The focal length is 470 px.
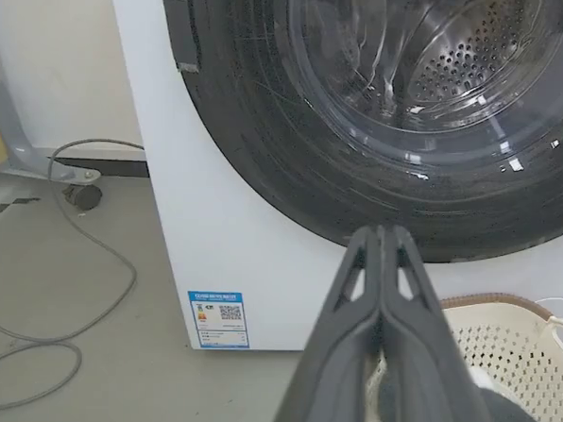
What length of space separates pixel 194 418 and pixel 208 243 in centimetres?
24.5

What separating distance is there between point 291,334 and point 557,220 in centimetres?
38.4

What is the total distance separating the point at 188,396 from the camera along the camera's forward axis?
67.1 centimetres

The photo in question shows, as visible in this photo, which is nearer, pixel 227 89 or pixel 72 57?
pixel 227 89

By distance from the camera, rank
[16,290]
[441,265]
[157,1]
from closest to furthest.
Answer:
[157,1] → [441,265] → [16,290]

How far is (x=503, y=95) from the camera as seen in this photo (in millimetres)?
457

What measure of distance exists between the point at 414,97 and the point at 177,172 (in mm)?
268

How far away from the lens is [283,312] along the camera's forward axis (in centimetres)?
62.9

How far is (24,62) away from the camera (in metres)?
1.078

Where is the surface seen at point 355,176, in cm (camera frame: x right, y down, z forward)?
(7.6, -3.6, 48.0)

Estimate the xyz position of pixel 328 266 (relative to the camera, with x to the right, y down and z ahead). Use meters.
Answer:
(0.056, 0.069, 0.572)

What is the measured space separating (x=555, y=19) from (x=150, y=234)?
32.34 inches

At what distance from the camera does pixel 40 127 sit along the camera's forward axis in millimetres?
1160

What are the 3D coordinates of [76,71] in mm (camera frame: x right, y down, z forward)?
(-422, -293, 1074)

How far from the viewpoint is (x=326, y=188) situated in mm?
482

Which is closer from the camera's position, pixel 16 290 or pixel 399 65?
pixel 399 65

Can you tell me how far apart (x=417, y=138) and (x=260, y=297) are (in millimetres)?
288

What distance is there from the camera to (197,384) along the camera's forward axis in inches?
26.96

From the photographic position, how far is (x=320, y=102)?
47.9 cm

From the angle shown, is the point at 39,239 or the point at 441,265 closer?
the point at 441,265

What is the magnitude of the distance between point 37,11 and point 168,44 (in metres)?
0.718

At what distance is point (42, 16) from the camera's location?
1.019 m

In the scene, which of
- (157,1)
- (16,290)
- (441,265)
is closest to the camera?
(157,1)
